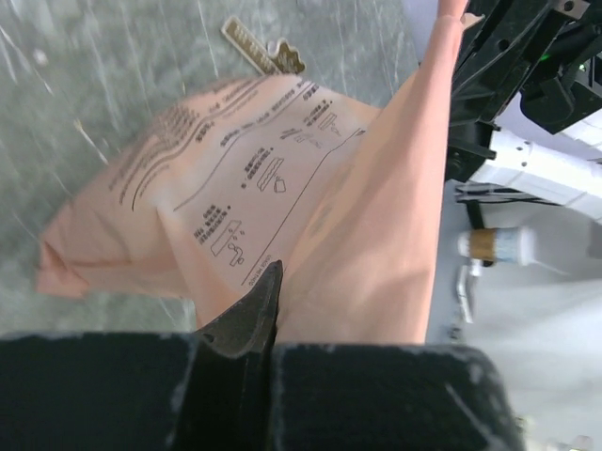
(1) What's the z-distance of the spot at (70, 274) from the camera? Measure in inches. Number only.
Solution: 9.0
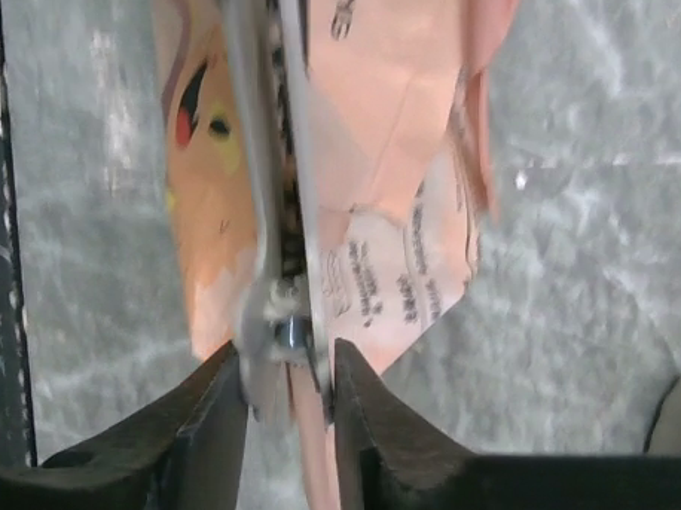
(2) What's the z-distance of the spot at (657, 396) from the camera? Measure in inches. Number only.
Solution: 12.9
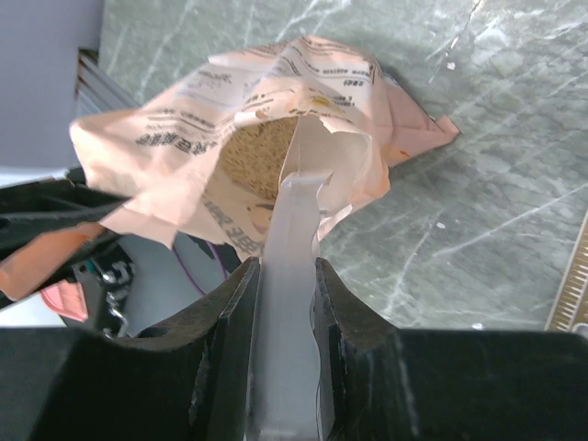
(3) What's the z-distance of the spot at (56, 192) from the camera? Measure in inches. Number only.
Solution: 9.7
